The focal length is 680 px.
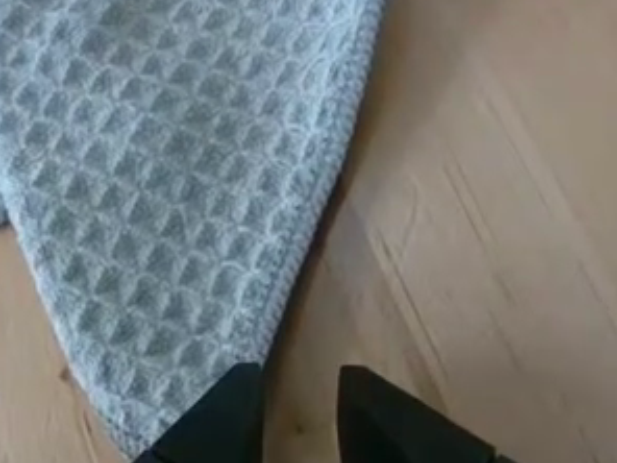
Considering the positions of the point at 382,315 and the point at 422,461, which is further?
the point at 382,315

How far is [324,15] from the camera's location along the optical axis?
5.74 inches

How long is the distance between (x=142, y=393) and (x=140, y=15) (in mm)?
83

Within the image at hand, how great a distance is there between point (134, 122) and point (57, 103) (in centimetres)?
1.8

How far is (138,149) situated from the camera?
139mm

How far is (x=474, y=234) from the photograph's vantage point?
0.432 feet

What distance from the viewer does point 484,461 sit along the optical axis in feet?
0.237

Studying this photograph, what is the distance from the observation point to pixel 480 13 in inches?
5.72

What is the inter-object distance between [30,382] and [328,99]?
3.45 inches

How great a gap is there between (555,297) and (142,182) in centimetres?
8.2

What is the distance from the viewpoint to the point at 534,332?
0.125m

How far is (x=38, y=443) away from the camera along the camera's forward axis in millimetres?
136

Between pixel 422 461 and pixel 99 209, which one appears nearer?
pixel 422 461

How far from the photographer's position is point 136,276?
0.430 ft

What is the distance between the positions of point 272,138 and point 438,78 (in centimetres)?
3.6

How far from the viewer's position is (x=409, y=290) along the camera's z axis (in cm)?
13.1

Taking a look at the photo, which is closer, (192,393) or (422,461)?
(422,461)

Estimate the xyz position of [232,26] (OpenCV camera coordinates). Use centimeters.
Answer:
(-1.7, -4.5, 15.1)

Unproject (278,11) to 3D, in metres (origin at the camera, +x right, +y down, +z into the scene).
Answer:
(-0.007, -0.047, 0.150)

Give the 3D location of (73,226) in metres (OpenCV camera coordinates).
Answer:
(-0.048, -0.001, 0.134)

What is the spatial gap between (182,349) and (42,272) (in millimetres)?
33
